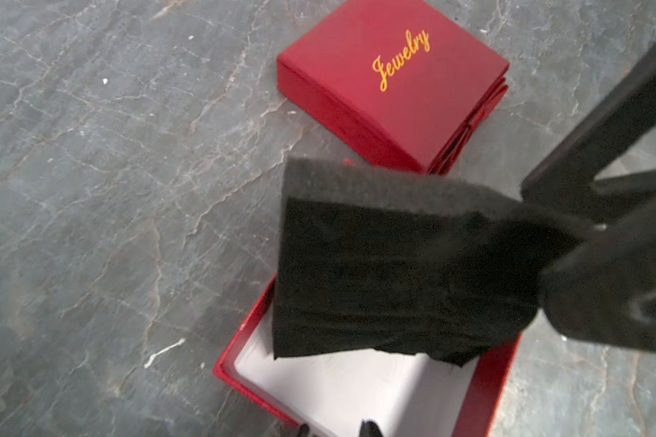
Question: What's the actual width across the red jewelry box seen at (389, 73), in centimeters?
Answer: 8.8 cm.

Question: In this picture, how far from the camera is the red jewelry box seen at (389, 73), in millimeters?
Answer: 161 mm.

